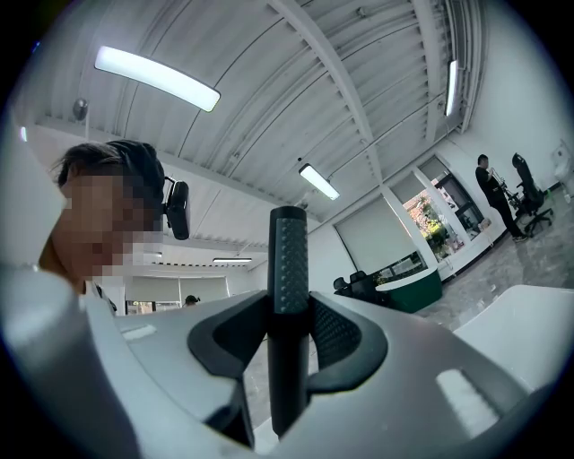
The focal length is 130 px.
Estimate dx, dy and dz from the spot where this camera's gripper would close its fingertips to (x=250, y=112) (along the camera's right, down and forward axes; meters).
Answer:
(-0.411, -1.245, 1.023)

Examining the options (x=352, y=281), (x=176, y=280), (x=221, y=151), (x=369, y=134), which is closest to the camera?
(x=221, y=151)

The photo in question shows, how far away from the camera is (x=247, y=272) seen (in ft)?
17.215

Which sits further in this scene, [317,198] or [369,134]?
[317,198]

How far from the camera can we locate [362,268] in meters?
3.044

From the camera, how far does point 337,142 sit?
1.771 metres

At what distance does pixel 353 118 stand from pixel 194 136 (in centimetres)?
202.0

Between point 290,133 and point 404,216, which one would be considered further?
point 404,216

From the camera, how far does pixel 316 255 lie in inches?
148.55

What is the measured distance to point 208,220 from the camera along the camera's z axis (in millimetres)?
2338

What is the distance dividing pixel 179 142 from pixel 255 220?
199.4 cm

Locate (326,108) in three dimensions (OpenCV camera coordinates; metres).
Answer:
(0.427, -1.420, 1.294)

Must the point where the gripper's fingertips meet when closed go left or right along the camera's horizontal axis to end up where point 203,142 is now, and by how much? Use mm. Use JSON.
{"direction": "left", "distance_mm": 975}

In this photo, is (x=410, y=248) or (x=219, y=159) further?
(x=410, y=248)

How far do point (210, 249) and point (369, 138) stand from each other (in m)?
3.841

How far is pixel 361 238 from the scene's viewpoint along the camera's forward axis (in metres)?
3.168

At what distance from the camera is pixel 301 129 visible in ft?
4.828

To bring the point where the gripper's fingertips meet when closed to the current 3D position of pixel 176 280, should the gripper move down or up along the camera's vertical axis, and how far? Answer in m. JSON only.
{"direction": "down", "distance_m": 1.688}

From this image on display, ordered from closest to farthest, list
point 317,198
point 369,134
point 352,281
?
point 369,134, point 352,281, point 317,198

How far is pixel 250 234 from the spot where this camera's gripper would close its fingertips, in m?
3.373

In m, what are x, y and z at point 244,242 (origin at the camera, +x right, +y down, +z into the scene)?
(-1.278, 0.451, 3.590)

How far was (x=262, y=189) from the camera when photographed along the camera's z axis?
2161 mm

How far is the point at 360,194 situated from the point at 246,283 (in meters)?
5.016

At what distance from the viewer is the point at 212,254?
140.70 inches

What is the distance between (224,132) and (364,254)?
3608 mm

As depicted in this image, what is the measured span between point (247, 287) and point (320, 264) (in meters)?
3.107

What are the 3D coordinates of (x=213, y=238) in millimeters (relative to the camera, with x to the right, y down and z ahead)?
(-1822, 302, 2934)
